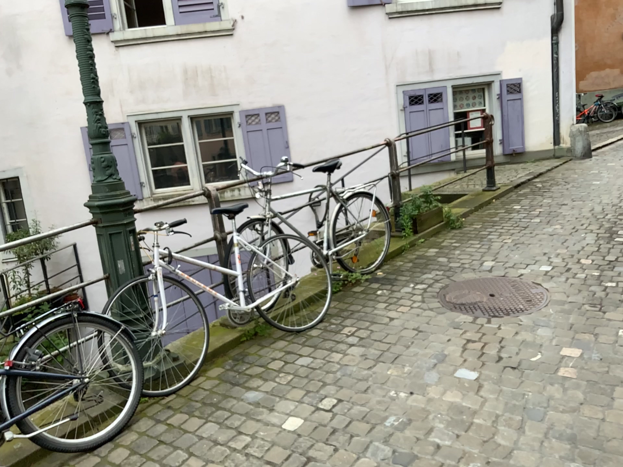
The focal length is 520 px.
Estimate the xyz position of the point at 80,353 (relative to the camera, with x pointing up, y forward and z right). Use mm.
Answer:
(-584, 2566, -1107)

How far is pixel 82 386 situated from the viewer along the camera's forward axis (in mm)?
2502

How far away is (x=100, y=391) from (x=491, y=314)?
234 centimetres

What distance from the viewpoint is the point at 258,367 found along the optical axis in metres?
3.04

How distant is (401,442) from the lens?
87.5 inches

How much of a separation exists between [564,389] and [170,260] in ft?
7.08

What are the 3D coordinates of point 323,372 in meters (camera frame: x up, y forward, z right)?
(-0.76, 2.88, 0.10)

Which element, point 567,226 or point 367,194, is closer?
point 367,194

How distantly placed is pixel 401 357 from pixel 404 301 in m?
0.80

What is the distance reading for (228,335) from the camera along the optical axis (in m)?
3.44

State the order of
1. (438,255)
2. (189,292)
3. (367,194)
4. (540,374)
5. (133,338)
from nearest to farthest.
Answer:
(540,374) → (133,338) → (189,292) → (367,194) → (438,255)

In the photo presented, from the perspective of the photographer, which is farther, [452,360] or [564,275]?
[564,275]

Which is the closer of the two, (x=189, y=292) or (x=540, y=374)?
(x=540, y=374)

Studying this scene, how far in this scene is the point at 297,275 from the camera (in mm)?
3664

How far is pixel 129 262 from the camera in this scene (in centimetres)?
288

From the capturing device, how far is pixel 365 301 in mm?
3781

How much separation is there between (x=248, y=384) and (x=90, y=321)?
89 cm

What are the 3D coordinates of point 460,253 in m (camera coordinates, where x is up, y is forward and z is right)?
(-0.16, 4.48, 1.32)

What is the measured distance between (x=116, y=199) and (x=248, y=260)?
913mm

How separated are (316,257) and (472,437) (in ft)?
6.87

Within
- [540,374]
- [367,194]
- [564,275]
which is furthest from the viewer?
[367,194]

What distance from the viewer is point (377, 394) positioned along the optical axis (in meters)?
2.60

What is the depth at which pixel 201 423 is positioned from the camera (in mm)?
2570
